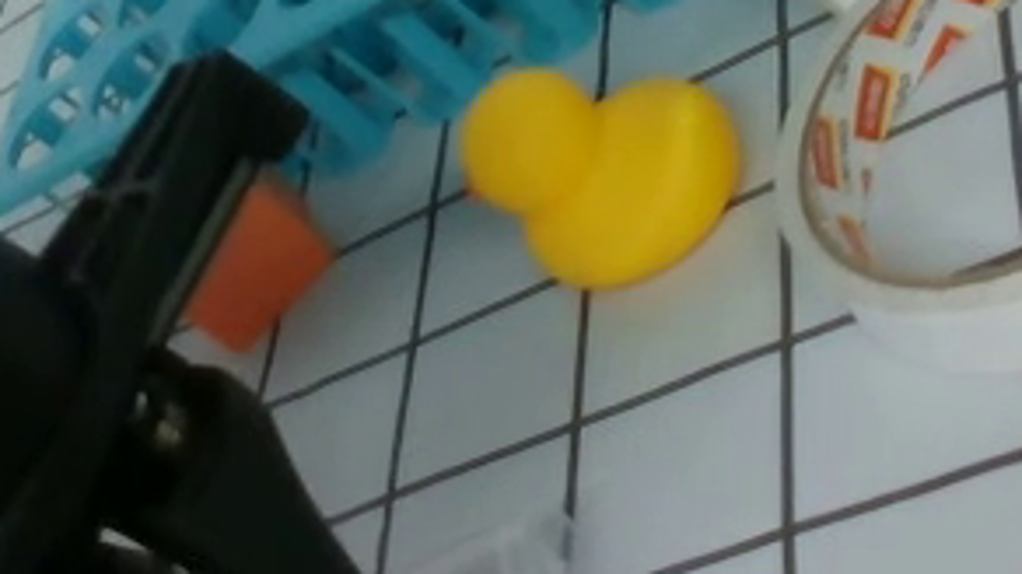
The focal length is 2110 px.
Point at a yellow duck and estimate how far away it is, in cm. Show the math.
Location: (617, 190)
Edges: (470, 172), (728, 192)
Apparent size = √((728 − 470)² + (192 − 172)²) = 259 px
Physical size ≈ 5.1 cm
Distance from the camera = focal length × physical size ÷ apparent size = 2110 × 5.1 ÷ 259 = 41.5 cm
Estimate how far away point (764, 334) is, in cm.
38.4
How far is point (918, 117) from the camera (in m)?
0.391
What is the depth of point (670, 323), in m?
0.403
